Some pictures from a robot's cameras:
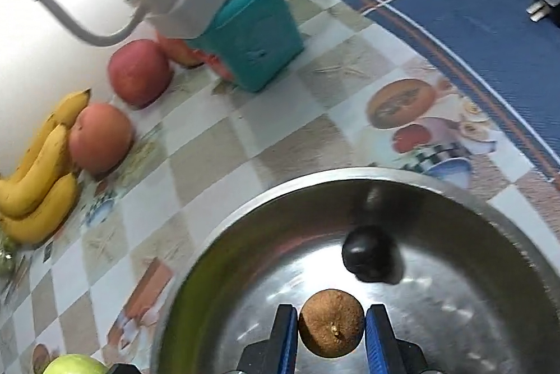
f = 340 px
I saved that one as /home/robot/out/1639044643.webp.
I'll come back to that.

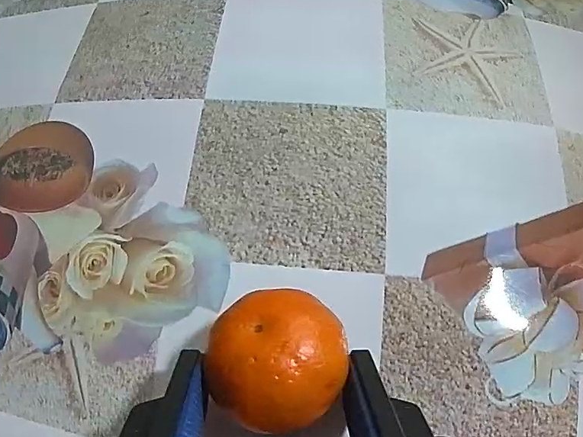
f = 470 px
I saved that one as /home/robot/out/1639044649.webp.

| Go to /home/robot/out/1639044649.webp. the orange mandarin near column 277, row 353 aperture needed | 1.4 inches. |
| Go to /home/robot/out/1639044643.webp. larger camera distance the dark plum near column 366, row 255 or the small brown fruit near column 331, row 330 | The dark plum. |
